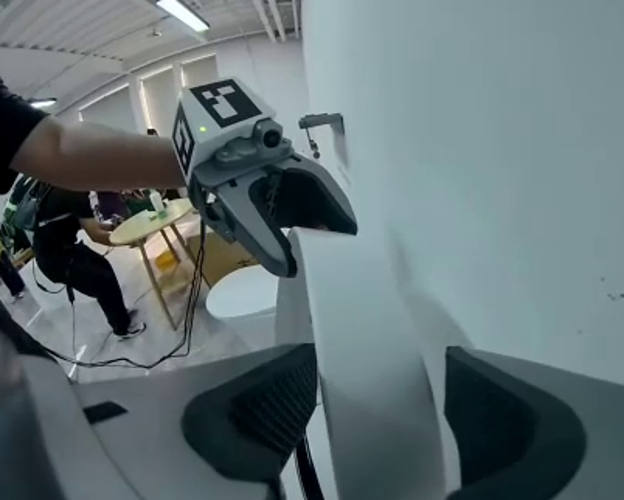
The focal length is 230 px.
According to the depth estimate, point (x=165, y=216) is 155 cm from the camera.
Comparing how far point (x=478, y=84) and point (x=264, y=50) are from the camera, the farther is point (x=264, y=50).
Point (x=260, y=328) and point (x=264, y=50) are 483 cm apart.
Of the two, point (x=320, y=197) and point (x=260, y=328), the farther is point (x=260, y=328).
